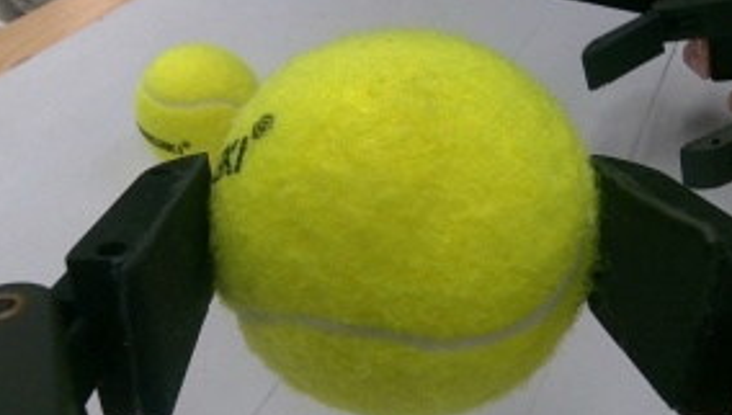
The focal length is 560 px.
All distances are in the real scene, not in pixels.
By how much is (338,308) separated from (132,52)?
14.96 inches

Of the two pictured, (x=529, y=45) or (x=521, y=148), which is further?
(x=529, y=45)

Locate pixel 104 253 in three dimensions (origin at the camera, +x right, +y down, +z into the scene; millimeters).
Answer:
(-36, 6, 76)

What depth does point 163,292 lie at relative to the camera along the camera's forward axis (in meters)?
0.081

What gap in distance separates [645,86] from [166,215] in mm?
364

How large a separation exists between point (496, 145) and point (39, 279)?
24.8cm

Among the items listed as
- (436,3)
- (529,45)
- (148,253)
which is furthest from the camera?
(436,3)

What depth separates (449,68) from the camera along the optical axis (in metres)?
0.088

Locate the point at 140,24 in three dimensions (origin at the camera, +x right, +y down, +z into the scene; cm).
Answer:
(-17.2, -13.9, 43.2)

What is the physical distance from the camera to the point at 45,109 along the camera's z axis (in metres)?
0.355

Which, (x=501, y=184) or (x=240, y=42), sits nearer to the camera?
(x=501, y=184)

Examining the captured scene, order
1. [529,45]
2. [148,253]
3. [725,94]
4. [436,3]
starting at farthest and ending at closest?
1. [436,3]
2. [529,45]
3. [725,94]
4. [148,253]

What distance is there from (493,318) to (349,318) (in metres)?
0.022

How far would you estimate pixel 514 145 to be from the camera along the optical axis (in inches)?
3.32

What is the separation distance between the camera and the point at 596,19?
43.2 centimetres

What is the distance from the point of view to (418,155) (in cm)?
8.2

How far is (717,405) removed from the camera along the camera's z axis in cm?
8.1

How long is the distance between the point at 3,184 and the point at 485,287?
31.2 cm

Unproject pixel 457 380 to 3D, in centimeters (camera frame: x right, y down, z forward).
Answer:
(1.4, 2.7, 8.7)

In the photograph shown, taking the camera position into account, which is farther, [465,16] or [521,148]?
[465,16]

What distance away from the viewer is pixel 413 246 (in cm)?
8.1

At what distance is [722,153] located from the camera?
8.64 inches

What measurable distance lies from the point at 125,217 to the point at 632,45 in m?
0.284
